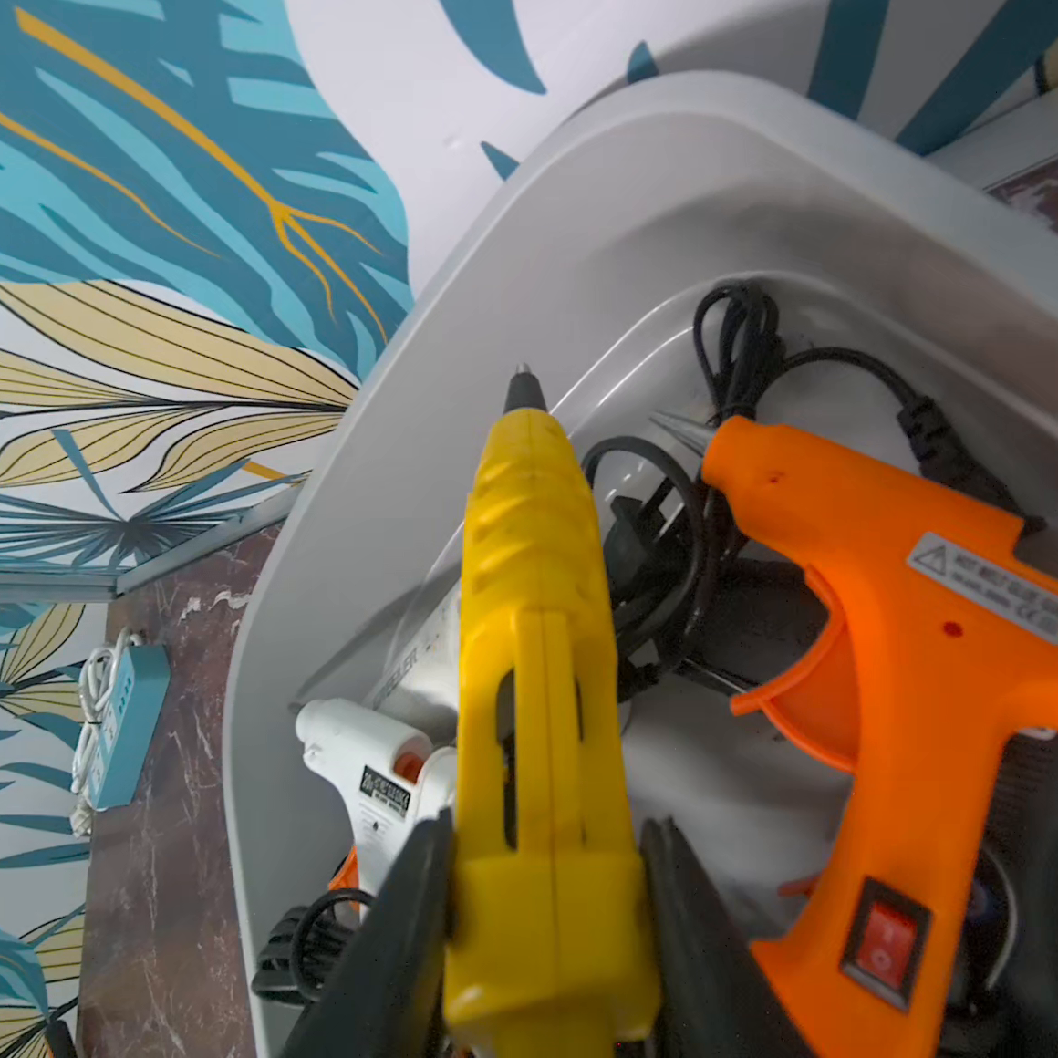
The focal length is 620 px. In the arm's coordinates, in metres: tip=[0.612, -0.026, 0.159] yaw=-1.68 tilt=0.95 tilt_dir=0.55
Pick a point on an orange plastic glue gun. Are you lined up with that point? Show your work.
Orange plastic glue gun: at (943, 646)
Where the gripper would land if it went straight down: (547, 853)
Error right in the image ≈ 0.046 m
Error up in the image ≈ 0.029 m
Image right, in the arm's axes = (cos(yaw), sin(yaw)) = (cos(-1.68), sin(-1.68)) = (-0.109, -0.994)
Image up, in the arm's axes = (-sin(yaw), cos(yaw)) = (0.994, -0.109)
Move = error right × image right + error up × image up = 0.046 × (-0.109, -0.994) + 0.029 × (0.994, -0.109) = (0.024, -0.049) m
Goal = tip + move = (0.612, -0.026) + (0.024, -0.049) = (0.636, -0.075) m
Length of the move = √(0.024² + (-0.049)²) = 0.055 m
Lined up (within 0.02 m)? 0.055 ≥ 0.02, so no
